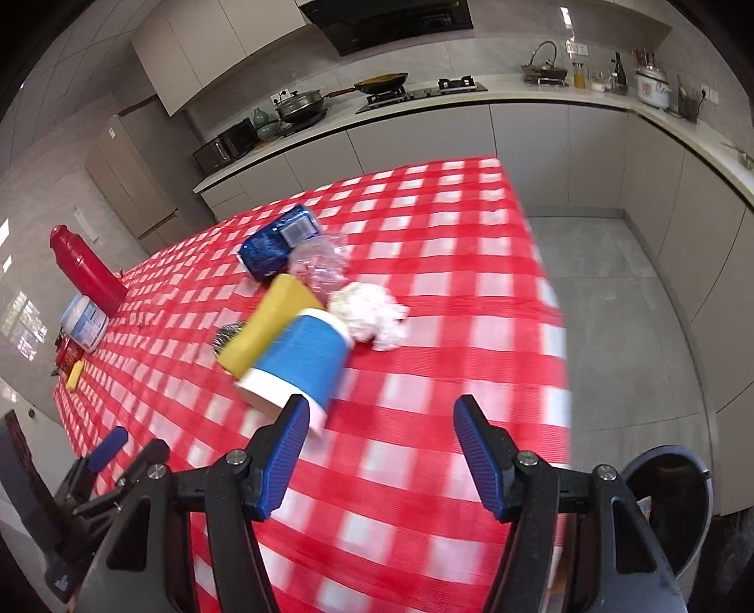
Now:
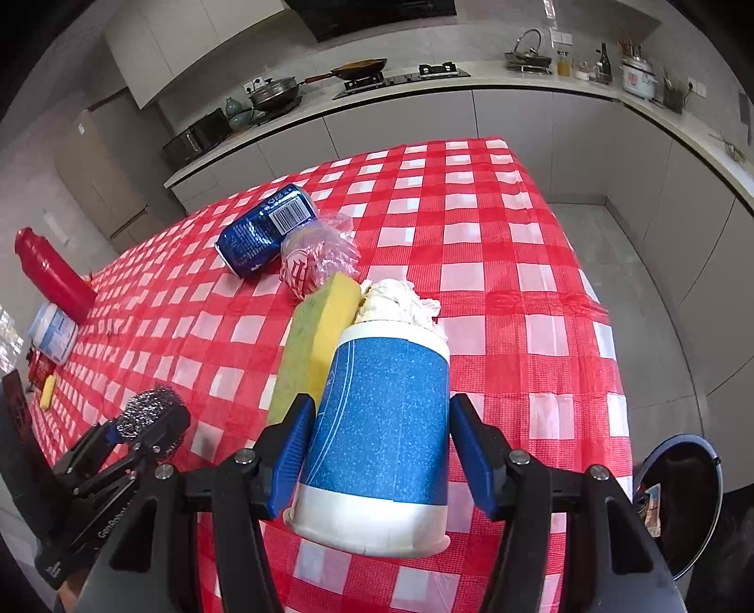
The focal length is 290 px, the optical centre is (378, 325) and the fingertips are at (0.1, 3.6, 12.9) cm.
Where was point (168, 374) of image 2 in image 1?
[193, 358]
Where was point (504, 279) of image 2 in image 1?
[465, 286]
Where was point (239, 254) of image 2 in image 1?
[256, 262]
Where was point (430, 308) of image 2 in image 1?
[395, 310]
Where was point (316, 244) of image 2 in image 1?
[312, 257]
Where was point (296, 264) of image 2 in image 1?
[297, 272]
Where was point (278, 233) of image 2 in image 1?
[288, 246]
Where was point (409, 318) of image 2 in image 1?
[374, 315]
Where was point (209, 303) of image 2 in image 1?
[231, 301]
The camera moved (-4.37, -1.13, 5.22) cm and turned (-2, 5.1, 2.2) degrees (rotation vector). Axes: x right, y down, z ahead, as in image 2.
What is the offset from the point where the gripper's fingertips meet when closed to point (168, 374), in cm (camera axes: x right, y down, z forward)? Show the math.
In image 1: (193, 358)
Lens distortion: too large to triangulate
Depth: about 25.6 cm
Right of the camera: about -23.3 cm
Down from the camera: about 5.5 cm
From the fingertips = (right, down, depth) - fingertips = (-23.3, 5.5, 25.6) - (0.1, 3.6, 12.9) = (-23.4, 1.9, 12.7) cm
Between the fingers? no
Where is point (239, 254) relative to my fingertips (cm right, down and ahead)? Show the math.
In image 1: (256, 262)
Lens distortion: too large to triangulate
Depth: about 26.4 cm
Right of the camera: about -14.2 cm
Down from the camera: about -7.2 cm
From the fingertips = (right, down, depth) - fingertips = (-14.2, -7.2, 26.4) - (0.1, 3.6, 12.9) = (-14.3, -10.8, 13.5) cm
Between the fingers? no
